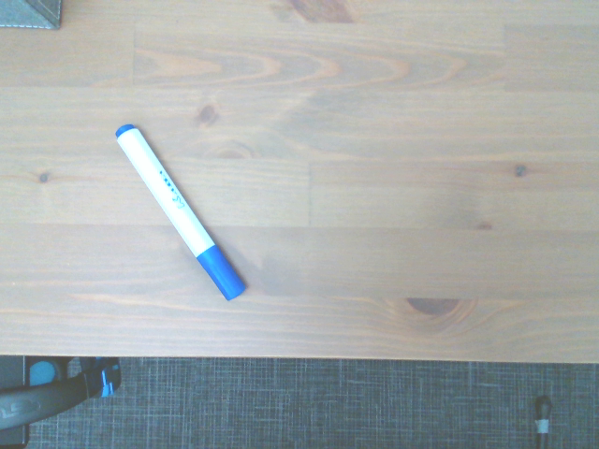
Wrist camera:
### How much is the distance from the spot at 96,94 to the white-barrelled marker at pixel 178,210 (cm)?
10.0

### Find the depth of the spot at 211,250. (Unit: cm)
36.3

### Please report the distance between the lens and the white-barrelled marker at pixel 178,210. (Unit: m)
0.363

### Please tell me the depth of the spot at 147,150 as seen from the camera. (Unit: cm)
36.7

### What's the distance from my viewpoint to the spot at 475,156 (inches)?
15.0

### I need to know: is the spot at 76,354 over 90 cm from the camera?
No.

